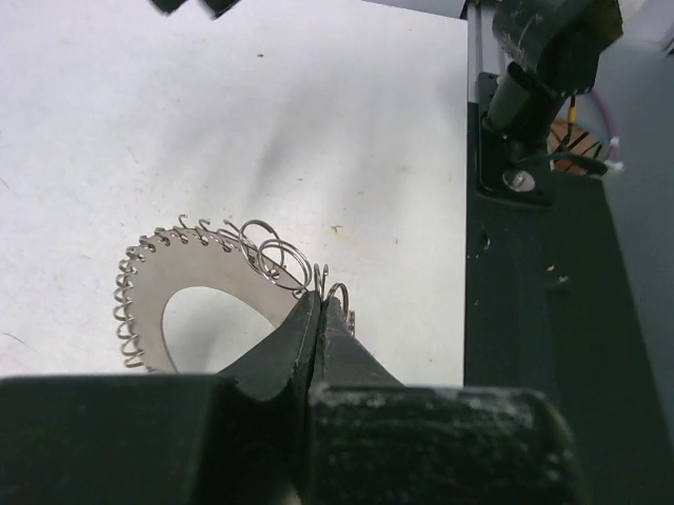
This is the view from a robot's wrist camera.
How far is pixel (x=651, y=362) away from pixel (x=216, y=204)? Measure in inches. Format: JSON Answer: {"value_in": 13.6}
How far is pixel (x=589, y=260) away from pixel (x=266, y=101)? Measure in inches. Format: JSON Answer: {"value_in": 13.2}
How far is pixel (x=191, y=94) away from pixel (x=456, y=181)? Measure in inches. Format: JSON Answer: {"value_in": 11.0}
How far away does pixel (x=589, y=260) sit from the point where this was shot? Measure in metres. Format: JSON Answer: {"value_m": 0.339}
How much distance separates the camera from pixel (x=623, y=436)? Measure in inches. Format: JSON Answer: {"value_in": 10.2}
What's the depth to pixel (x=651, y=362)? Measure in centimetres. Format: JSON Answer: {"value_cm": 29.0}
